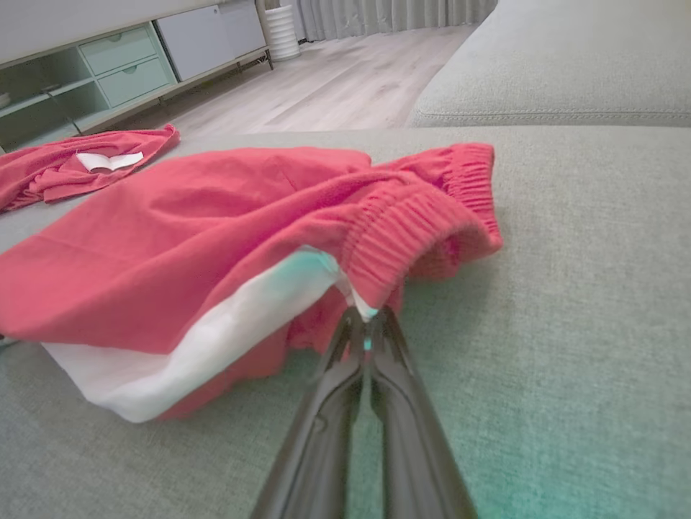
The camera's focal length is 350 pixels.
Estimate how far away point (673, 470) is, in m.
0.10
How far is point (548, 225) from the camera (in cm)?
18.1
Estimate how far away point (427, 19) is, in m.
3.07
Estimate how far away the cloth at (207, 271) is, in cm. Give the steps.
Actual span ≈ 23.7 cm
Endpoints: (44, 348), (483, 144)
Apparent span = √((483 − 44)² + (348 − 144)²) = 484 px
Depth = focal length × actual span ÷ apparent span = 350 × 23.7 ÷ 484 = 17.1 cm
